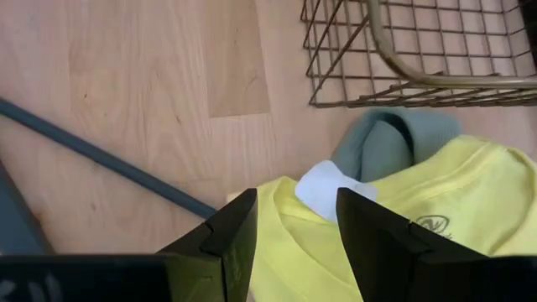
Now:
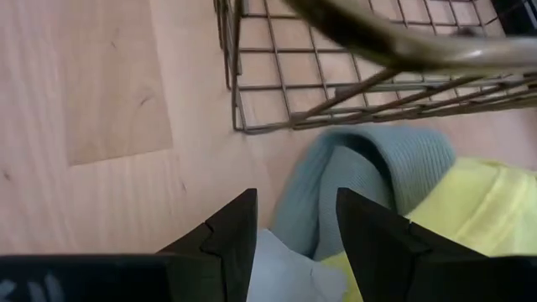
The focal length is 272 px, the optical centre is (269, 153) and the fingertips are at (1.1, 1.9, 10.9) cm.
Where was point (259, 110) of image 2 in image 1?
[325, 91]
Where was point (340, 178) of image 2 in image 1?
[377, 142]
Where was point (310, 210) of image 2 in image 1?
[355, 161]
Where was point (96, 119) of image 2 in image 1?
[224, 89]
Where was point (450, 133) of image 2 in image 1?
[463, 117]
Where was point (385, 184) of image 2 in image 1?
[409, 148]
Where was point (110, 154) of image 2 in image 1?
[233, 113]
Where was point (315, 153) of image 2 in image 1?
[362, 124]
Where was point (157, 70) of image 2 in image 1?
[261, 60]
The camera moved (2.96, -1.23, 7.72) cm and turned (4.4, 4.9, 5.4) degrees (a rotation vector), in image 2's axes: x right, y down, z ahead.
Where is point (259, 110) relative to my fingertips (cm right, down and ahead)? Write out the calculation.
In image 1: (325, 91)
Lens distortion: small
Without the rotation = (325, 91) rotated by (-4.4, -4.9, -5.4) degrees = (296, 110)
Parallax in x = 296 - 259 = 37 px
Pixels from centre = 296 - 269 = 27 px
Depth = (focal length · move right - pixels from centre · move ahead) / parallax = (272 · 2.96 - 27 · 7.72) / 37 = (805.12 - 208.44) / 37 = 596.68 / 37 = 16.1 cm
Right of the camera = (x - centre x) · depth / focal length = (259 - 269) · 16.1 / 272 = -0.6 cm
Down from the camera = (y - centre y) · depth / focal length = (110 - 153) · 16.1 / 272 = -2.5 cm
Offset = (right, down, depth) - fingertips = (-0.6, -2.5, 16.1) - (1.1, 1.9, 10.9) = (-1.7, -4.4, 5.2) cm
Between the fingers? no
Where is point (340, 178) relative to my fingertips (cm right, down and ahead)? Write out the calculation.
In image 1: (377, 142)
Lens distortion: small
Without the rotation = (377, 142) rotated by (-4.4, -4.9, -5.4) degrees = (350, 154)
Parallax in y = 154 - 178 = -24 px
Pixels from centre = 154 - 153 = 1 px
Depth = (focal length · move down - pixels from centre · move ahead) / parallax = (272 · (-1.23) - 1 · 7.72) / (-24) = (-334.56 - 7.72) / (-24) = -342.28 / (-24) = 14.3 cm
Right of the camera = (x - centre x) · depth / focal length = (340 - 269) · 14.3 / 272 = 3.7 cm
Down from the camera = (y - centre y) · depth / focal length = (178 - 153) · 14.3 / 272 = 1.3 cm
Offset = (right, down, depth) - fingertips = (3.7, 1.3, 14.3) - (1.1, 1.9, 10.9) = (2.6, -0.6, 3.4) cm
Between the fingers? no
